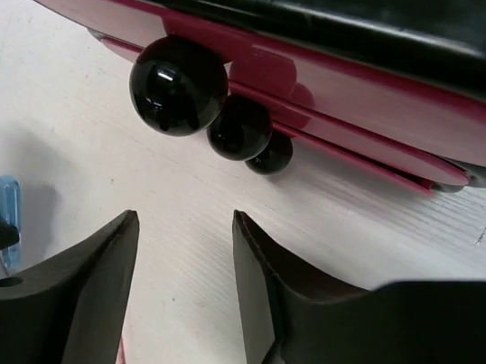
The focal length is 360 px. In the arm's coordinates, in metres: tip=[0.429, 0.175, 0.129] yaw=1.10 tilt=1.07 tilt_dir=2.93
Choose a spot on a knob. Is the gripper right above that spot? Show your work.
Knob: pixel (178, 79)
Spot straight below the gripper: (258, 221)
Gap right in the picture ≈ 0.024 m (measured parallel to the ground, though from here the point appears left of the landing spot)
Gap up in the picture ≈ 0.038 m
Picture right, in the arm's axes = (cos(yaw), sin(yaw)) = (cos(1.10), sin(1.10)) = (0.454, 0.891)
Picture up, in the arm's axes = (-sin(yaw), cos(yaw)) = (-0.891, 0.454)
Move = gap right × picture right + gap up × picture up = 0.024 × (0.454, 0.891) + 0.038 × (-0.891, 0.454) = (-0.023, 0.039) m
Goal = tip + move = (0.429, 0.175) + (-0.023, 0.039) = (0.406, 0.214) m
Distance to move = √((-0.023)² + 0.039²) = 0.045 m
Lined up (within 0.02 m)? 0.045 ≥ 0.02, so no
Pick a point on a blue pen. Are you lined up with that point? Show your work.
Blue pen: pixel (7, 191)
Spot straight below the gripper: (258, 221)
Gap right in the picture ≈ -0.189 m
Gap up in the picture ≈ 0.023 m
Picture right, in the arm's axes = (cos(yaw), sin(yaw)) = (cos(1.10), sin(1.10)) = (0.454, 0.891)
Picture up, in the arm's axes = (-sin(yaw), cos(yaw)) = (-0.891, 0.454)
Move = gap right × picture right + gap up × picture up = -0.189 × (0.454, 0.891) + 0.023 × (-0.891, 0.454) = (-0.106, -0.158) m
Goal = tip + move = (0.429, 0.175) + (-0.106, -0.158) = (0.323, 0.017) m
Distance to move = √((-0.106)² + (-0.158)²) = 0.190 m
Lined up (within 0.02 m)? 0.190 ≥ 0.02, so no
